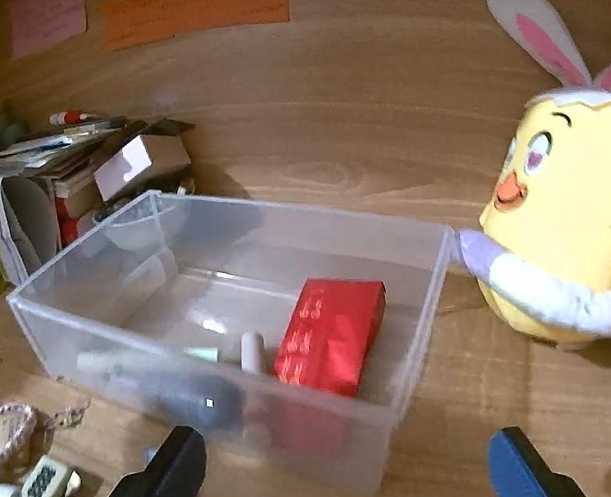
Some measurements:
Input: What's the straight distance from the spot at (x=522, y=392) over to the spot at (x=257, y=26), in m? Number only.
Output: 0.368
Input: depth of the spot at (x=337, y=257)
Give it in m. Number only.
Output: 0.309
Input: What's farther from the viewpoint: the spot at (x=405, y=172) or the spot at (x=522, y=392)?
Output: spot at (x=405, y=172)
